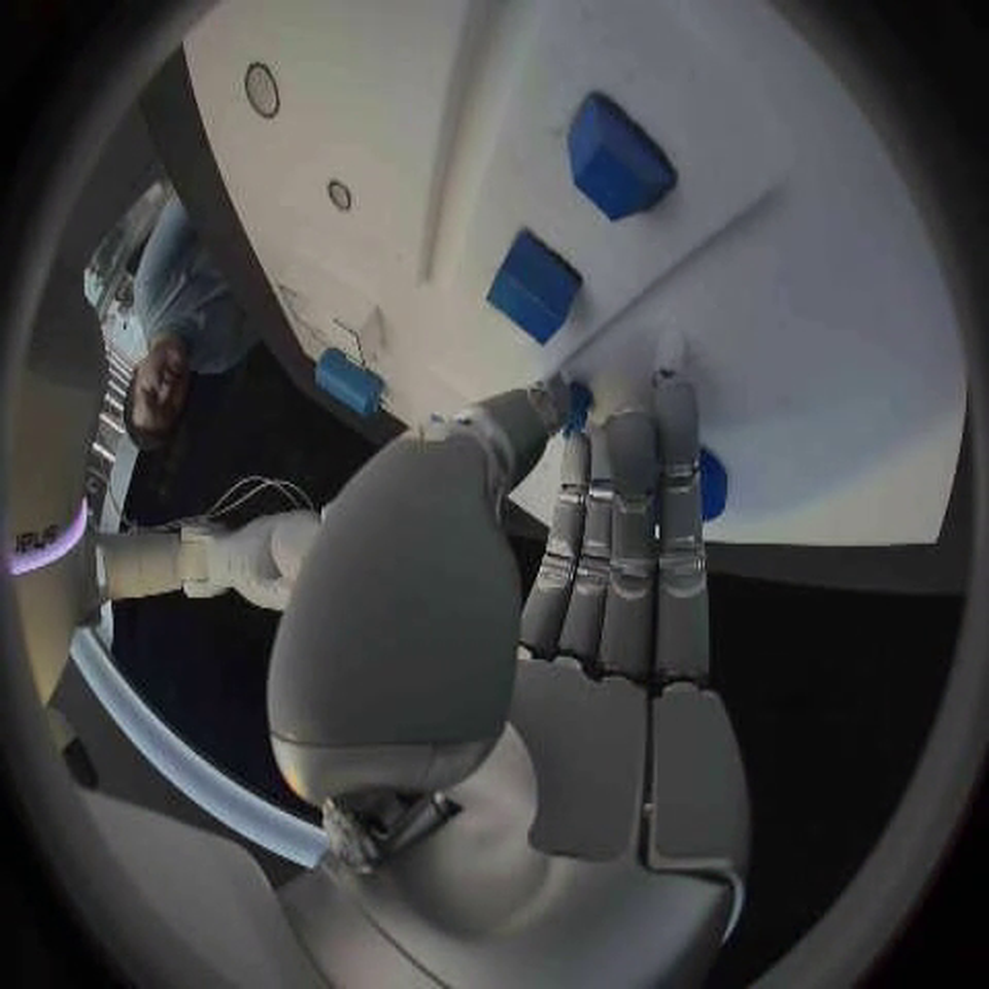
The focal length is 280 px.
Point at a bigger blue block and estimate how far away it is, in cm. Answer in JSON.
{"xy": [534, 287], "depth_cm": 6.5}
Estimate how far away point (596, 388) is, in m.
0.11
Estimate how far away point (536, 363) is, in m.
0.12
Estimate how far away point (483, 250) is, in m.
0.08
